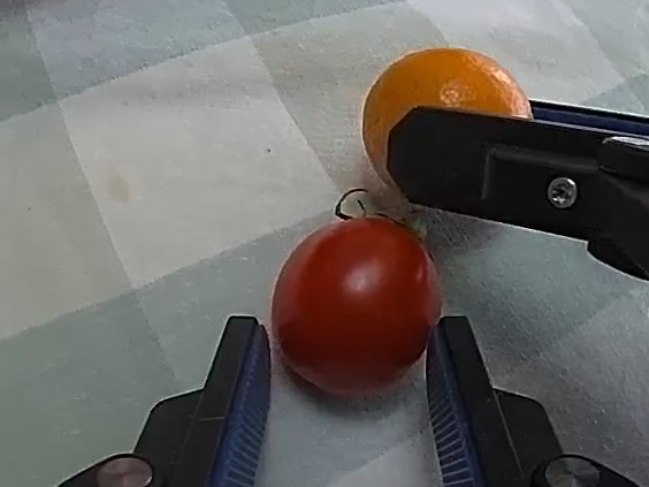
- Before I do anything, I need to know how wide the red tomato is. Report lengths in cm.
- 3.1 centimetres
- Checking: how far is the orange at pixel (448, 74) from my camera right now? Report lengths in cm.
- 14.8 centimetres
